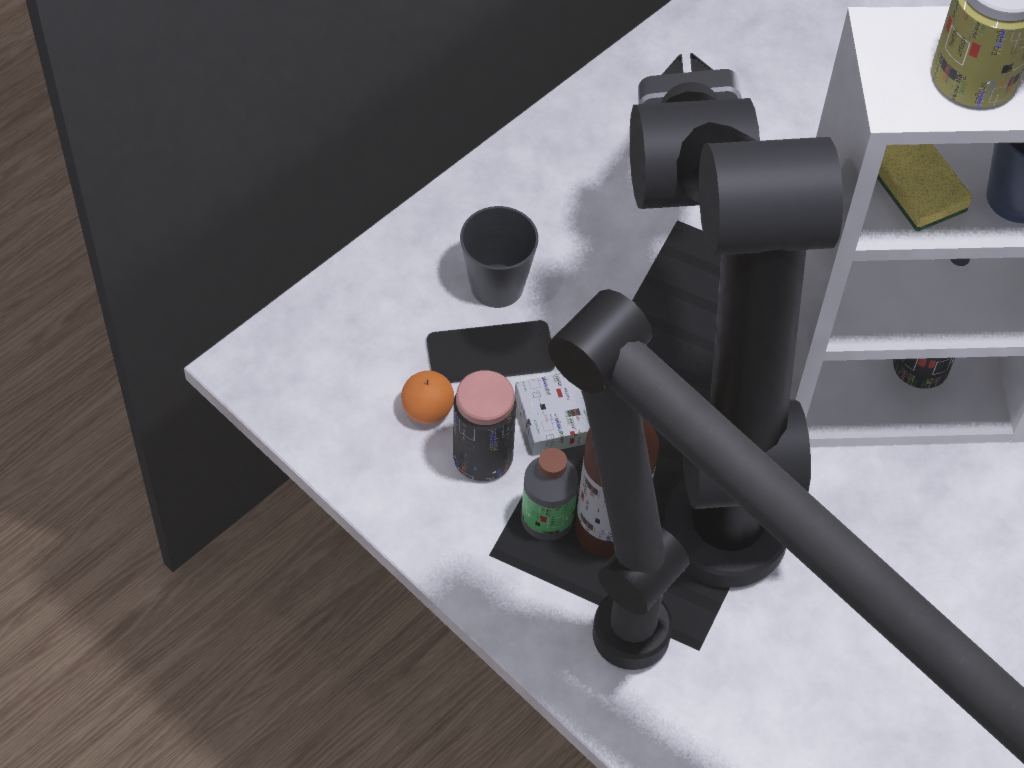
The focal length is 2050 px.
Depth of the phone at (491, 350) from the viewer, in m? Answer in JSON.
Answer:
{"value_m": 2.39}
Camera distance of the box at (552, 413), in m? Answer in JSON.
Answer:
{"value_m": 2.32}
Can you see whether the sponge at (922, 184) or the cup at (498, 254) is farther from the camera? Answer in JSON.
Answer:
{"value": "cup"}
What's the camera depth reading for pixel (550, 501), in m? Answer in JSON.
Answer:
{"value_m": 2.20}
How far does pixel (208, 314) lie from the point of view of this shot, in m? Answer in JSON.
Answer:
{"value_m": 2.60}
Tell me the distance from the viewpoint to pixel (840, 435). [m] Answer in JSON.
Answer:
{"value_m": 2.33}
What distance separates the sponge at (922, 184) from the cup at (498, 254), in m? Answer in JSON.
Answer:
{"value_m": 0.60}
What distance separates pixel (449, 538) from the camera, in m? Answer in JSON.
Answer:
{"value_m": 2.27}
